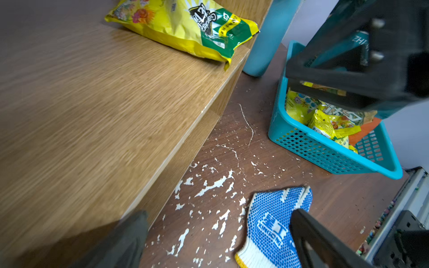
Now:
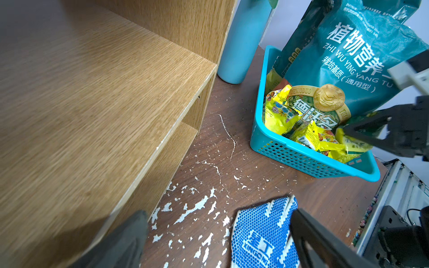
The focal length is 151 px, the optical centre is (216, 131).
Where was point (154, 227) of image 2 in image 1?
[177, 197]
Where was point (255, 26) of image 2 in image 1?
[282, 18]
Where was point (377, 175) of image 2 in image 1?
[399, 173]
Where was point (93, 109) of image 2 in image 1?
[147, 73]
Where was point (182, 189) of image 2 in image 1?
[203, 167]
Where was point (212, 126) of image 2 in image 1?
[232, 114]
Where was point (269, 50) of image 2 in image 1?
[293, 44]
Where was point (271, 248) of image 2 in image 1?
[285, 231]
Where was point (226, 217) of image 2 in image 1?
[243, 198]
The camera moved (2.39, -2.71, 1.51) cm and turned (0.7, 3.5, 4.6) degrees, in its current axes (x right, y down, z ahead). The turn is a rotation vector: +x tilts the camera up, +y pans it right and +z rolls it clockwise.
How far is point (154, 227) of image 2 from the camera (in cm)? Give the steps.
Same point in image 1: (177, 197)
Lens distortion: small, but non-square pixels can throw off triangulation
Depth by eye ≈ 23.4 cm
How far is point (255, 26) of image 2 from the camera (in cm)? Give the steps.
Same point in image 1: (282, 18)
Lens distortion: small, but non-square pixels can throw off triangulation
Depth by eye ≈ 37.2 cm
